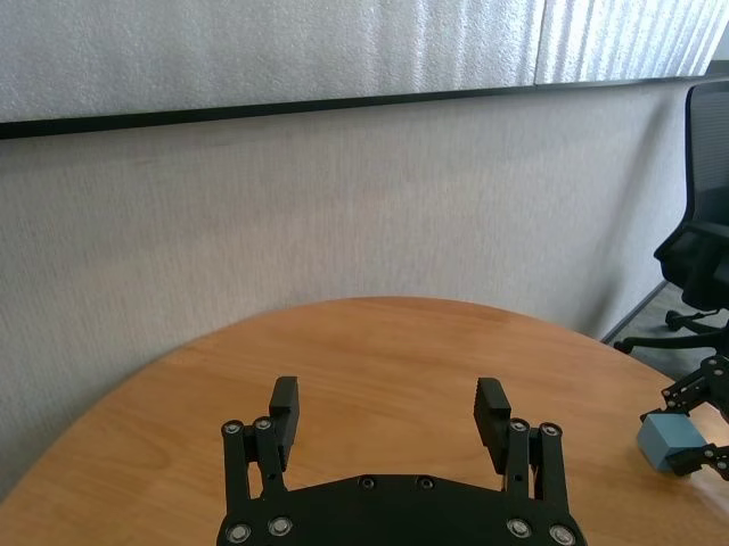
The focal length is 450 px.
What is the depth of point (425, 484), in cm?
10.8
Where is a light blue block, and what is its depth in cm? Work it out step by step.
Location: (666, 432)
Edge pixels: (644, 452), (689, 420)
Span in the image = √((689 − 644)² + (452 − 420)²) = 55 px
Real span ≈ 4.2 cm
Depth = focal length × real span / span in the image = 450 × 4.2 / 55 = 34.4 cm
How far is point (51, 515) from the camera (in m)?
0.314
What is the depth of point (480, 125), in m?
0.759
